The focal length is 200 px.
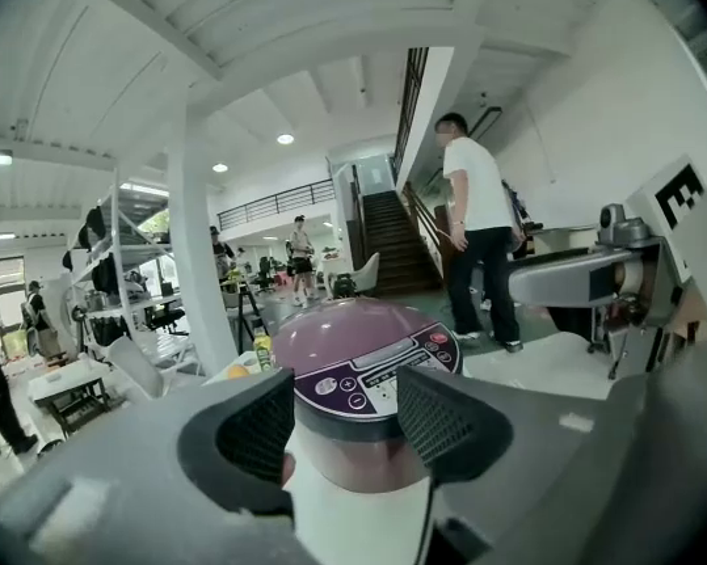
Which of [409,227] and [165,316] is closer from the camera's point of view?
[165,316]

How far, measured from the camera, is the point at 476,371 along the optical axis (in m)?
1.135

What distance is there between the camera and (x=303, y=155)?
5.399m

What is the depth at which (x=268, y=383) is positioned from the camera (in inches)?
2.95

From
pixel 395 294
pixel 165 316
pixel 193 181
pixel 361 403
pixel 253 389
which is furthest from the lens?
pixel 395 294

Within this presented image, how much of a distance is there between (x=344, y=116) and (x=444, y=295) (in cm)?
614.6

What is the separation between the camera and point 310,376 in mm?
196

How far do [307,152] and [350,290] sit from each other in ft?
19.446

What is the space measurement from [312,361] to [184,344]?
1.733 metres

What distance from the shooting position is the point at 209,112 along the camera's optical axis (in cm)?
112.5

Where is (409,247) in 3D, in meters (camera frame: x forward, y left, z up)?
(4.004, -1.178, 0.731)

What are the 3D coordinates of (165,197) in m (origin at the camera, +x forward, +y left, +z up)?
(1.131, 1.521, 0.682)

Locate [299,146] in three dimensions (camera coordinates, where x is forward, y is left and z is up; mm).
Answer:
(5315, 1666, 4325)

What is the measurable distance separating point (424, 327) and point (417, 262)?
3625 mm

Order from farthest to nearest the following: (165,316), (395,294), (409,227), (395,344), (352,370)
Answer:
(409,227), (395,294), (165,316), (395,344), (352,370)

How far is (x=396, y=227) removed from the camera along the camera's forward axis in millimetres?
4527

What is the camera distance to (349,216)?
3.185 m

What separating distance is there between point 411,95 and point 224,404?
403.7 cm

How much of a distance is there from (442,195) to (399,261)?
3.100 meters

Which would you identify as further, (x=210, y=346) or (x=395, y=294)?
(x=395, y=294)

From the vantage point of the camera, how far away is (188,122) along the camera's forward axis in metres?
1.010

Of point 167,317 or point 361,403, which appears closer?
point 361,403

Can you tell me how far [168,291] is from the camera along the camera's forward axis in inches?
52.57
